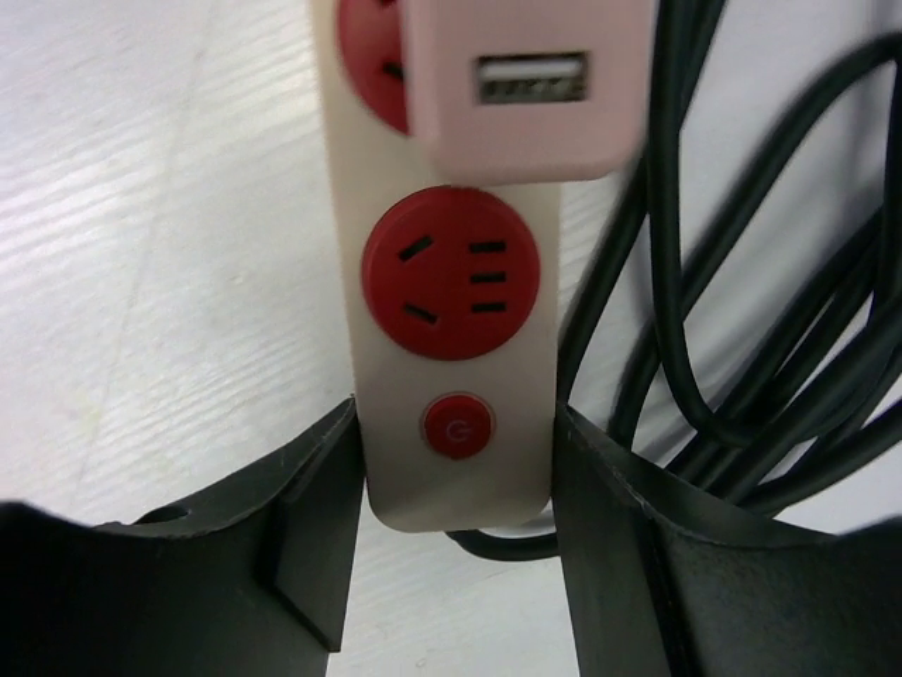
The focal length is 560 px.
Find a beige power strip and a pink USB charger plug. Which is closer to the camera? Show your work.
Beige power strip: at (424, 490), depth ~ 13.4 cm
Pink USB charger plug: at (527, 90), depth ~ 7.7 cm
Depths: 7.7 < 13.4
Closer to the camera: pink USB charger plug
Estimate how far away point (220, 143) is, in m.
0.131
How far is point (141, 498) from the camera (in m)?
0.165
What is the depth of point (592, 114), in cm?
7.8
